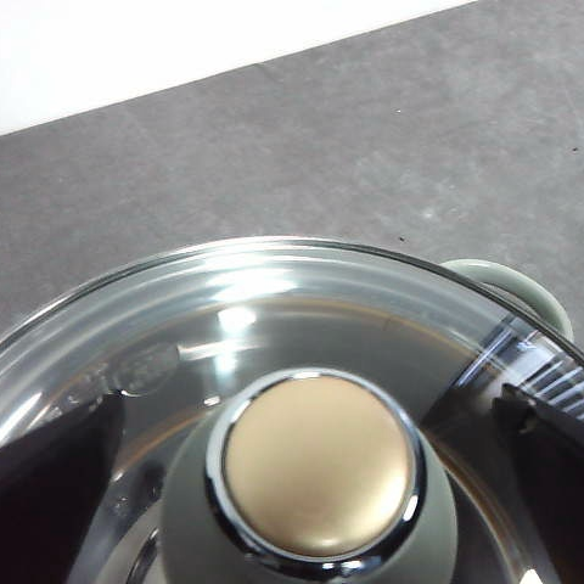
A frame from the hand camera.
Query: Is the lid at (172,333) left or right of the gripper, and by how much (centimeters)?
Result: left 5.4
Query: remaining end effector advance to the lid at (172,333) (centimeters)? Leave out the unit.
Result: 8.1
